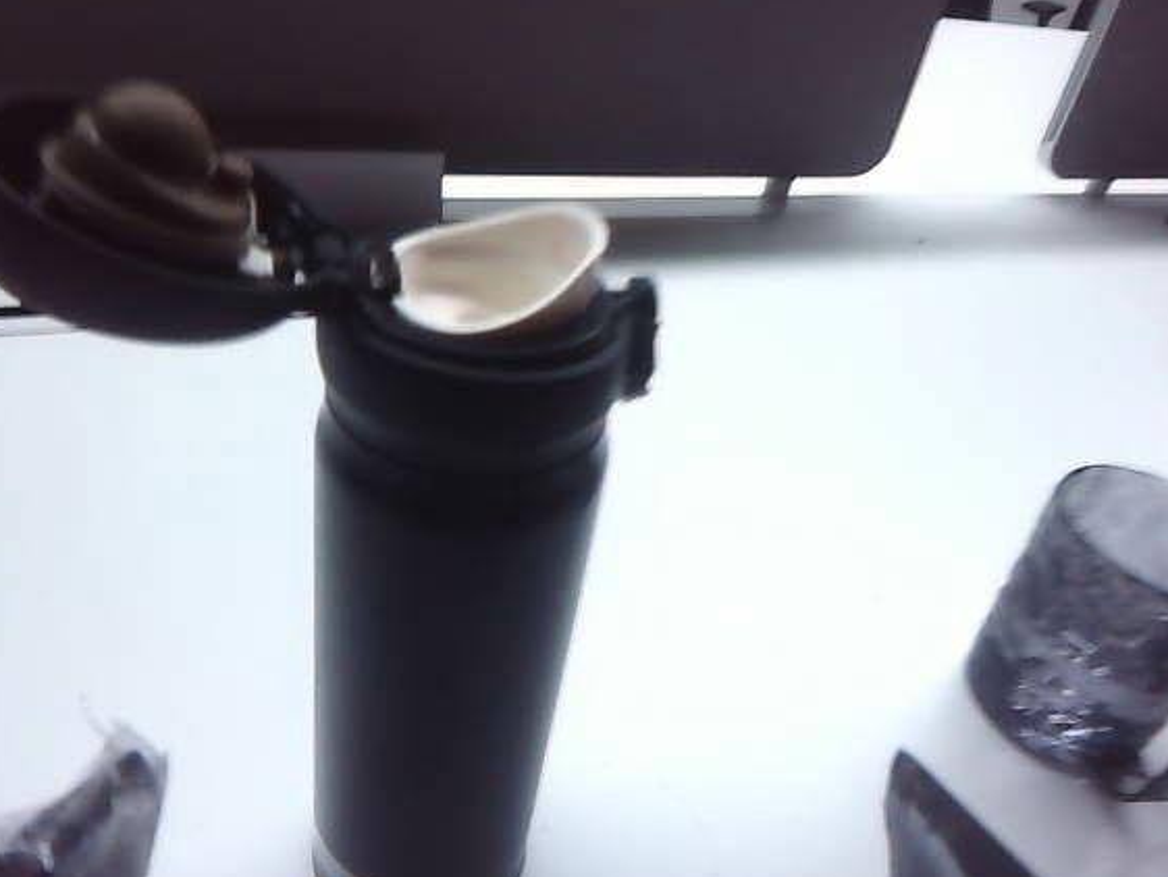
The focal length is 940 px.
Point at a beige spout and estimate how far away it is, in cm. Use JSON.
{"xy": [497, 262], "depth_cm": 19.2}
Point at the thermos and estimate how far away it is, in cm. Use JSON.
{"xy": [458, 597], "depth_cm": 19.2}
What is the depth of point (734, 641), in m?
0.39
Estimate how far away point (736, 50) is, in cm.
69.9
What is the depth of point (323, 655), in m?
0.22
